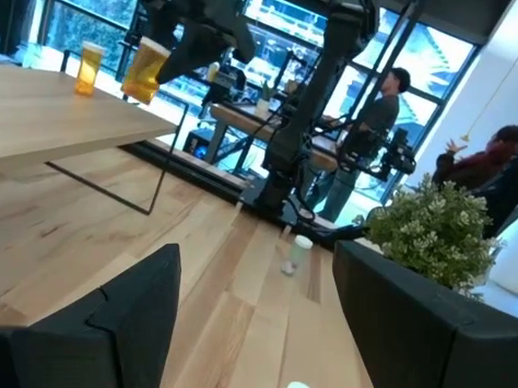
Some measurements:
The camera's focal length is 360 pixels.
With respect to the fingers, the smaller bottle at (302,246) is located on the right.
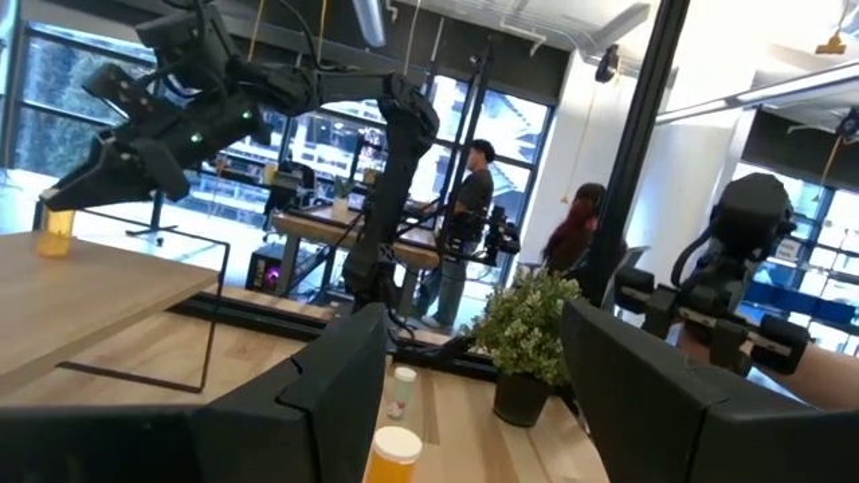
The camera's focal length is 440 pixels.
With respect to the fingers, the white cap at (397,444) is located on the left.
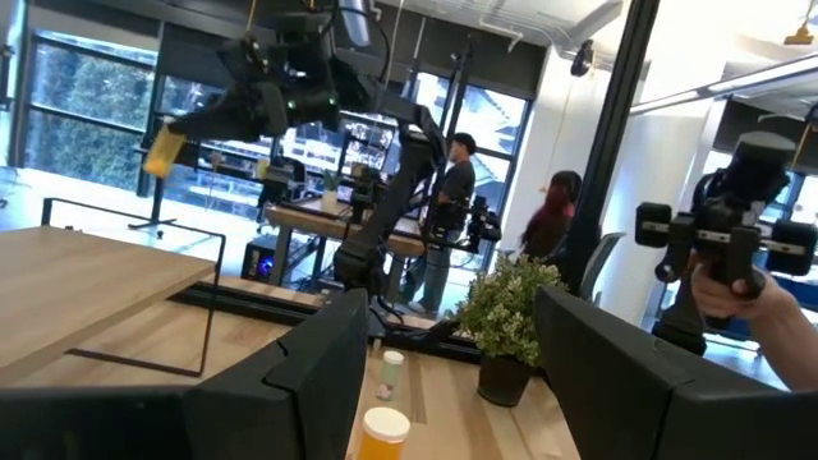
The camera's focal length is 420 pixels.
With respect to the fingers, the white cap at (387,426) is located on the left.
